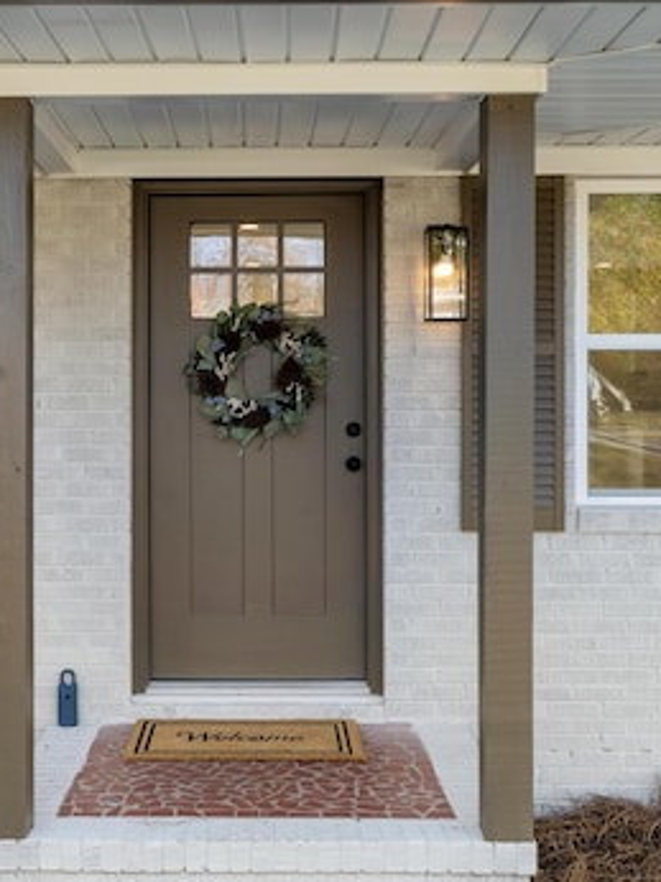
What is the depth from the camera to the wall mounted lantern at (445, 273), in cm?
401.6
